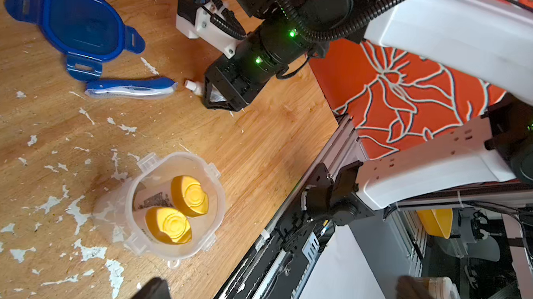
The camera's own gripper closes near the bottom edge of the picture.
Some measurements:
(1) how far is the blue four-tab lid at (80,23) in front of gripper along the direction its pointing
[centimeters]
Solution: 27.2
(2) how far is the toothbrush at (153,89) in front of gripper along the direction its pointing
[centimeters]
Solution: 27.6
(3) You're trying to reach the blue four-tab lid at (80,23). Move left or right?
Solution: left
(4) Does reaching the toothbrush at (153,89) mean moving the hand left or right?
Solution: left
